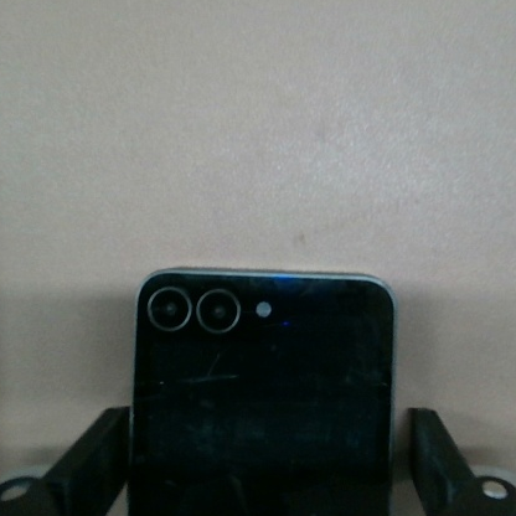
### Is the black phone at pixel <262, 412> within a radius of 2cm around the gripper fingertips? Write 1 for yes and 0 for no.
0

